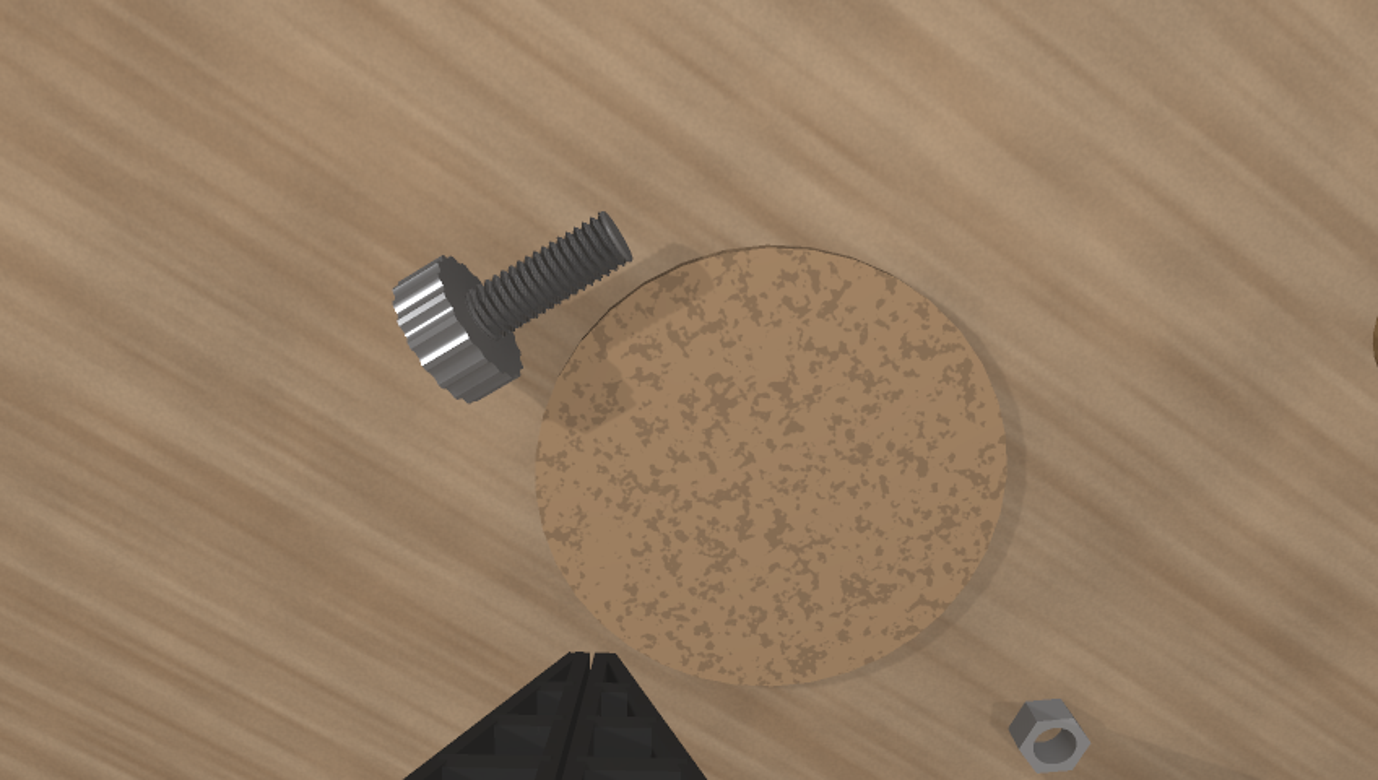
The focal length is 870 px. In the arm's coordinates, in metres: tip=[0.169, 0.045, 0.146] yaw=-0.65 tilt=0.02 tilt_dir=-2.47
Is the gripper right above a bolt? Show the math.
Bolt: at (483, 317)
Going straight down, the gripper lands at: (621, 500)
Error right in the image: about -0.022 m
Error up in the image: about 0.037 m
Image right, in the arm's axes = (cos(yaw), sin(yaw)) = (cos(-0.65), sin(-0.65)) = (0.796, -0.605)
Image up, in the arm's axes = (-sin(yaw), cos(yaw)) = (0.605, 0.796)
Move = error right * image right + error up * image up = -0.022 * (0.796, -0.605) + 0.037 * (0.605, 0.796) = (0.005, 0.043) m
Target = tip + move = (0.169, 0.045) + (0.005, 0.043) = (0.174, 0.088) m
Distance to move = sqrt(0.005^2 + 0.043^2) = 0.043 m
Lined up (within 0.02 m)? 0.043 >= 0.02, so no
